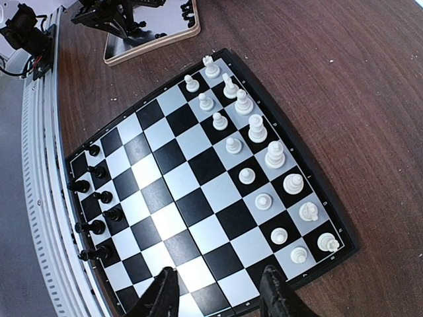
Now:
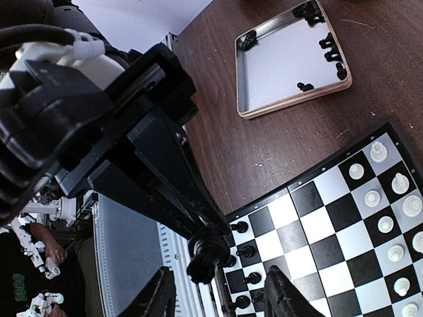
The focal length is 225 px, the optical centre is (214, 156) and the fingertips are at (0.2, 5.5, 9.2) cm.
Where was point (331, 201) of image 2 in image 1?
[171, 112]
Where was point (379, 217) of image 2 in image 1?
[214, 118]
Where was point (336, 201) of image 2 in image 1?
[175, 112]
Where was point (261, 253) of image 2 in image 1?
[111, 171]
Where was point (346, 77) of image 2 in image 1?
[194, 25]
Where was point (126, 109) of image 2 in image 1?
out of view
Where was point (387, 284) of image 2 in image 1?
[232, 177]
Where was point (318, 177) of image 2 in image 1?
[161, 95]
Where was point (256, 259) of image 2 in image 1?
[107, 179]
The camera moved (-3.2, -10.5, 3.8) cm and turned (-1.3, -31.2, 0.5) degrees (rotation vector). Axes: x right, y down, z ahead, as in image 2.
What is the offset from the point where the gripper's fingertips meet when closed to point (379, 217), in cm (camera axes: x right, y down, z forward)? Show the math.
In image 1: (214, 118)
Lens distortion: too large to triangulate
Depth ≈ 16.9 cm
Right of the camera ≈ 15.7 cm
Down from the camera ≈ 5.8 cm
Offset = (right, down, depth) - fingertips = (15.7, 5.8, 16.9) - (0.2, 5.5, 9.2) = (15.5, 0.3, 7.7) cm
Between the fingers? no
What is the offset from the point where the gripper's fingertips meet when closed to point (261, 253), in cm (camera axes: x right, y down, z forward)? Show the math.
In image 1: (111, 171)
Lens distortion: too large to triangulate
Depth ≈ 25.1 cm
Right of the camera ≈ 5.6 cm
Down from the camera ≈ 11.7 cm
Offset = (right, down, depth) - fingertips = (5.6, 11.7, 25.1) - (0.2, 5.5, 9.2) = (5.4, 6.2, 15.9) cm
Between the fingers? no
